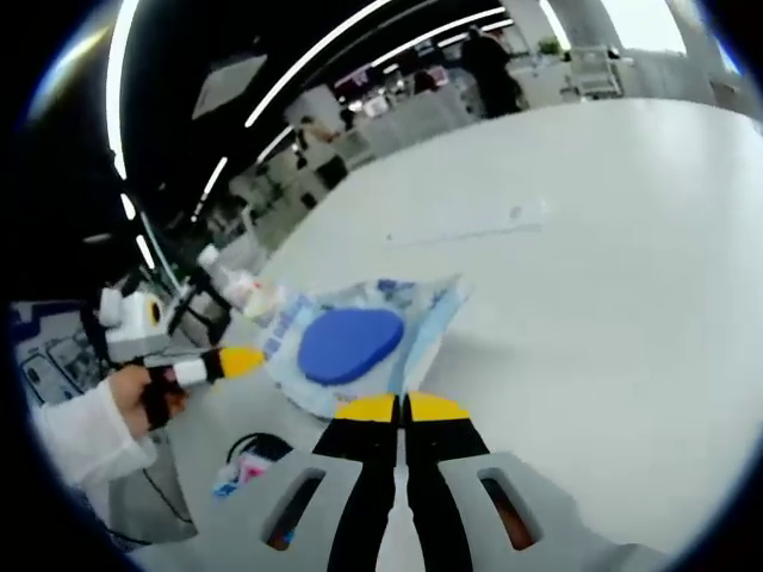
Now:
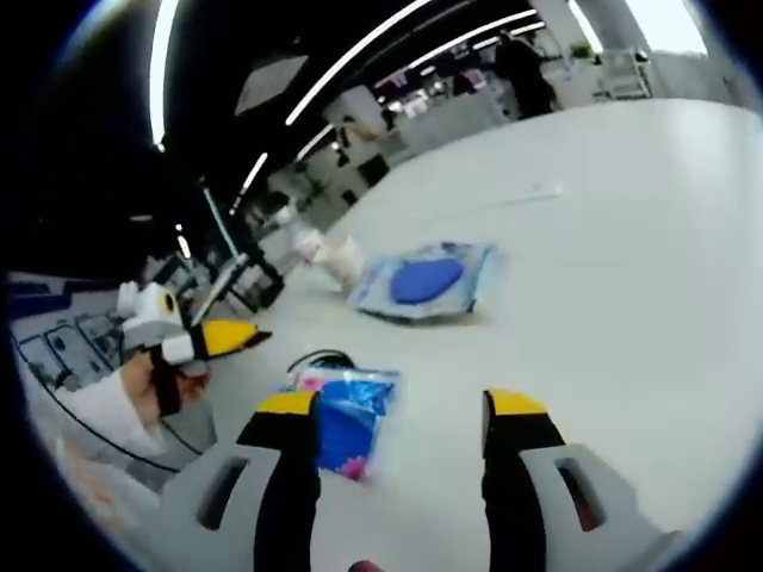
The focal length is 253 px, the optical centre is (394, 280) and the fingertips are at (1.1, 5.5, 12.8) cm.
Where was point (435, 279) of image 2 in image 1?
[362, 345]
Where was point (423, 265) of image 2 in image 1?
[351, 315]
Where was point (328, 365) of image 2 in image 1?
[263, 452]
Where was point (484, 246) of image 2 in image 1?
[436, 287]
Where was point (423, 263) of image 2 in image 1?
[351, 313]
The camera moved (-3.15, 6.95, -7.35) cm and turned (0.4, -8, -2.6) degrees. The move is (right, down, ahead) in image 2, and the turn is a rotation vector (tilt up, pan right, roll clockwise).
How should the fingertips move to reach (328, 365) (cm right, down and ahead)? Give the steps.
Same point in image 1: (263, 452)
Lens distortion: too large to triangulate
Depth by eye ≈ 27.5 cm
Right of the camera ≈ -7.6 cm
Down from the camera ≈ 9.9 cm
Offset = (right, down, depth) - fingertips = (-7.6, 9.9, 27.5) - (1.1, 5.5, 12.8) = (-8.7, 4.4, 14.7) cm
Between the fingers? no
